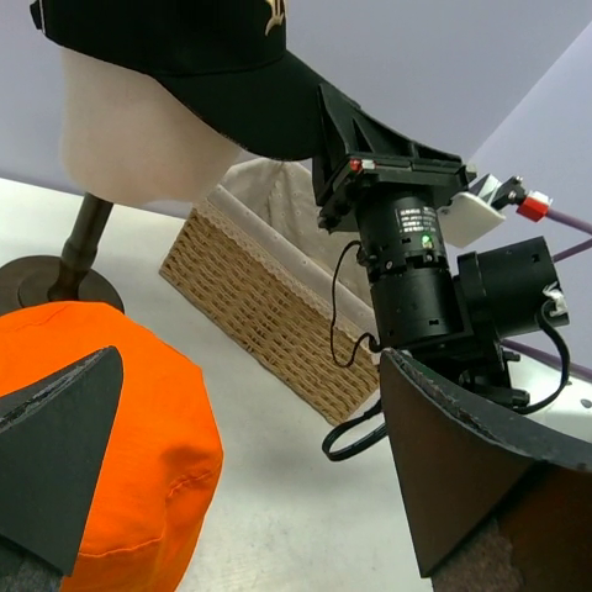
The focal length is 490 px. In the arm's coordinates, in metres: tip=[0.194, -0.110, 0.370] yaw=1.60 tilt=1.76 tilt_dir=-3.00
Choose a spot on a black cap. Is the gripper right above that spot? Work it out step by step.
Black cap: pixel (217, 52)
Spot straight below the gripper: (110, 538)
Gap right in the picture ≈ -0.049 m, after correcting for the viewing angle (in raw pixels, the point is right of the landing spot)
Gap up in the picture ≈ 0.251 m
Picture right, in the arm's axes = (cos(yaw), sin(yaw)) = (cos(1.60), sin(1.60)) = (-0.029, 1.000)
Picture up, in the arm's axes = (-sin(yaw), cos(yaw)) = (-1.000, -0.029)
Move = gap right · picture right + gap up · picture up = -0.049 · (-0.029, 1.000) + 0.251 · (-1.000, -0.029) = (-0.250, -0.056) m
Goal = tip + move = (0.194, -0.110) + (-0.250, -0.056) = (-0.056, -0.166) m
Length of the move = √((-0.250)² + (-0.056)²) = 0.256 m
Lined up (within 0.02 m)? 0.256 ≥ 0.02, so no
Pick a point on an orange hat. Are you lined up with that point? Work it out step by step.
Orange hat: pixel (163, 459)
Spot straight below the gripper: (110, 538)
Gap right in the picture ≈ 0.013 m
Gap up in the picture ≈ 0.039 m
Picture right, in the arm's axes = (cos(yaw), sin(yaw)) = (cos(1.60), sin(1.60)) = (-0.029, 1.000)
Picture up, in the arm's axes = (-sin(yaw), cos(yaw)) = (-1.000, -0.029)
Move = gap right · picture right + gap up · picture up = 0.013 · (-0.029, 1.000) + 0.039 · (-1.000, -0.029) = (-0.039, 0.012) m
Goal = tip + move = (0.194, -0.110) + (-0.039, 0.012) = (0.155, -0.098) m
Length of the move = √((-0.039)² + 0.012²) = 0.041 m
Lined up (within 0.02 m)? 0.041 ≥ 0.02, so no
